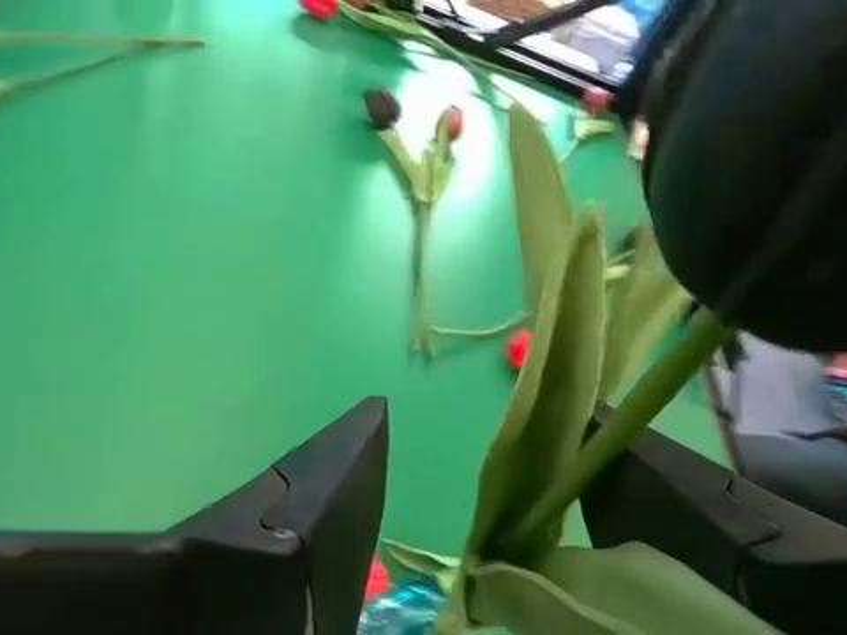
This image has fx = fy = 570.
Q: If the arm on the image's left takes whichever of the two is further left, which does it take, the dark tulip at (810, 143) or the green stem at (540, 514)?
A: the green stem
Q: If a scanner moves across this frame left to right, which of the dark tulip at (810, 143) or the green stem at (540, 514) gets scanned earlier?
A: the green stem
